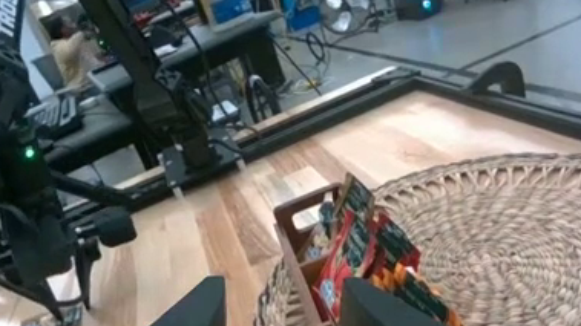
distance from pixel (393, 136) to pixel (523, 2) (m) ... 4.207
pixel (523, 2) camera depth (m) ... 4.332
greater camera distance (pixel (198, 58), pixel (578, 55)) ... pixel (578, 55)
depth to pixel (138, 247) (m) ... 0.640
